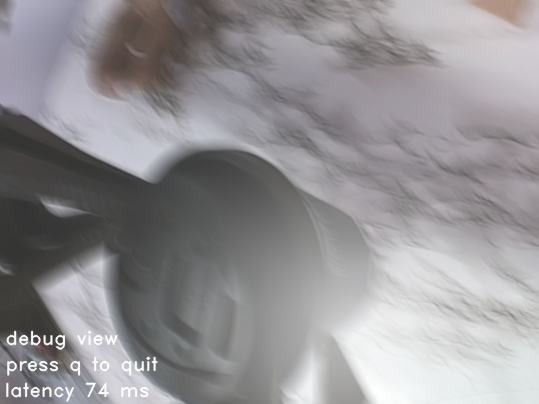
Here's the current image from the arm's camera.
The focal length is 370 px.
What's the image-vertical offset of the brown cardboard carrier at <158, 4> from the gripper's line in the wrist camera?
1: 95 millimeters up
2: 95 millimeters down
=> 1: 95 millimeters up
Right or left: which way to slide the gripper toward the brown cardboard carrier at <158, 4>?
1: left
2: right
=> 1: left
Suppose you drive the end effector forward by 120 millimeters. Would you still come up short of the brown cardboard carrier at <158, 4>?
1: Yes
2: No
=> 1: Yes
